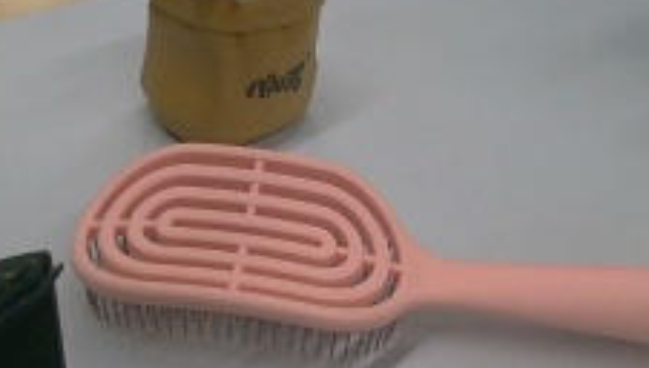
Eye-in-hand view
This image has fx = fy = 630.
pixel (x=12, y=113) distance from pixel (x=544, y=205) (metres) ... 0.258
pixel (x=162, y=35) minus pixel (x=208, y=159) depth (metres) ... 0.044
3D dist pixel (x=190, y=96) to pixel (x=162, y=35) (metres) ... 0.028
